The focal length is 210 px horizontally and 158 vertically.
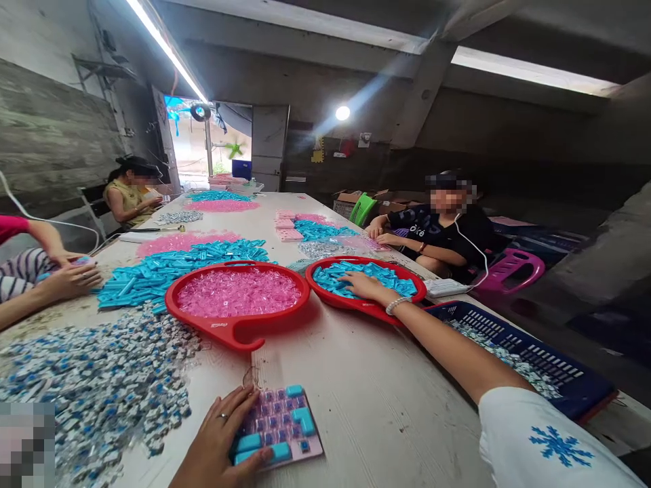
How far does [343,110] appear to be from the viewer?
3.286m

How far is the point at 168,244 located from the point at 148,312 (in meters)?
0.434

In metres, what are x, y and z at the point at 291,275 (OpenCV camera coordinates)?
(-0.099, 0.119, 0.599)

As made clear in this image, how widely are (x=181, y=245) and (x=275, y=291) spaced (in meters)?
0.509

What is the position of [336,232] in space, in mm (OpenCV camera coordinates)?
(53, -80, 1183)

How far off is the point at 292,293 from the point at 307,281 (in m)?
0.059

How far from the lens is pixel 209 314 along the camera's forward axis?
42.3 cm

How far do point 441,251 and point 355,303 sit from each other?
0.644m

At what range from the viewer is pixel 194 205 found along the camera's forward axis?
141.0cm

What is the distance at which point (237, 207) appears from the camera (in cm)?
147.9

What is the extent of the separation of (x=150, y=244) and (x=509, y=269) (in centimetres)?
253.4

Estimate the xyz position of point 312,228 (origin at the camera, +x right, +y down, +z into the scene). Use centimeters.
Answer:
(-7.8, -11.1, 117.2)

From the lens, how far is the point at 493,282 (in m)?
1.856

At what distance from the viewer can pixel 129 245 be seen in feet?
2.539

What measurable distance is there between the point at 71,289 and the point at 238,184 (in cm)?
197.4

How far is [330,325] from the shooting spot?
55.4cm

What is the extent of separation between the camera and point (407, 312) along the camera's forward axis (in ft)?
1.384

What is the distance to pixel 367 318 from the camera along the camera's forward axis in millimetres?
609
